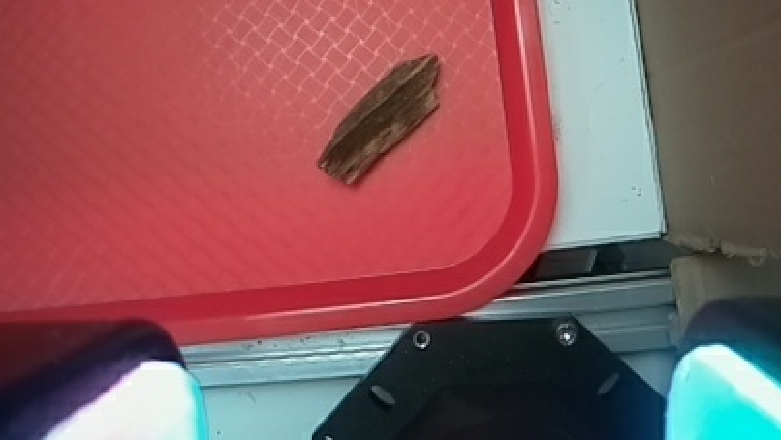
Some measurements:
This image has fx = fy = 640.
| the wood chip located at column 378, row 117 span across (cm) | 2.7 |
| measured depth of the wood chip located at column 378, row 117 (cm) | 29.0 |
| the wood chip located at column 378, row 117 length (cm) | 7.2 |
